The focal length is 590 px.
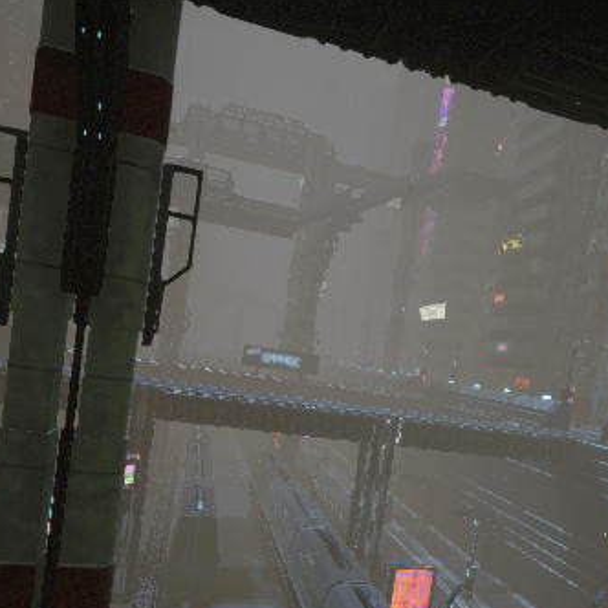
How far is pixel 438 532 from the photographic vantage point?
52.0 m

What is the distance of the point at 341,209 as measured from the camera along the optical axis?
2918 inches

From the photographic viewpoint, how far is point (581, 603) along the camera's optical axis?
31591 mm

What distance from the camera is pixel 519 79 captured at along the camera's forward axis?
36.3 ft

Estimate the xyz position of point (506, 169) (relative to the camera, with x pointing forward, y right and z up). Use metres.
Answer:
(77.37, 26.43, 16.75)

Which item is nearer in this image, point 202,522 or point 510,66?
point 510,66

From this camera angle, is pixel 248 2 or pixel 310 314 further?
pixel 310 314

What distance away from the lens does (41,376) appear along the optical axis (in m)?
10.9

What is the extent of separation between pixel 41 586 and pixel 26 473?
2437 millimetres

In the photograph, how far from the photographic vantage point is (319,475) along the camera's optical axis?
236ft

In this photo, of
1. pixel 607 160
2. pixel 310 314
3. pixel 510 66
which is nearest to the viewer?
pixel 510 66

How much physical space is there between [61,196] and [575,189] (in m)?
59.5

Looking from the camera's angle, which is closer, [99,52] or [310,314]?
[99,52]

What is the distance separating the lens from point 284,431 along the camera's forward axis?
32581 mm

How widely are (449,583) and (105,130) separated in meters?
38.5

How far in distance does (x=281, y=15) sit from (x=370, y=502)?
28228mm

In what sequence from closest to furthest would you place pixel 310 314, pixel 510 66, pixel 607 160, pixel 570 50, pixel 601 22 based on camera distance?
1. pixel 601 22
2. pixel 570 50
3. pixel 510 66
4. pixel 607 160
5. pixel 310 314

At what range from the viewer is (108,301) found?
11.1 metres

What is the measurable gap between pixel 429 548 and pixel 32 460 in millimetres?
42980

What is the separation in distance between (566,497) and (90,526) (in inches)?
1321

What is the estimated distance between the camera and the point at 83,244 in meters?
10.5

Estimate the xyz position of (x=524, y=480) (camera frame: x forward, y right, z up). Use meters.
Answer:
(40.41, 16.35, -13.11)

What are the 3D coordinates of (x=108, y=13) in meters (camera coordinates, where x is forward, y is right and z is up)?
(10.07, -2.86, 4.23)
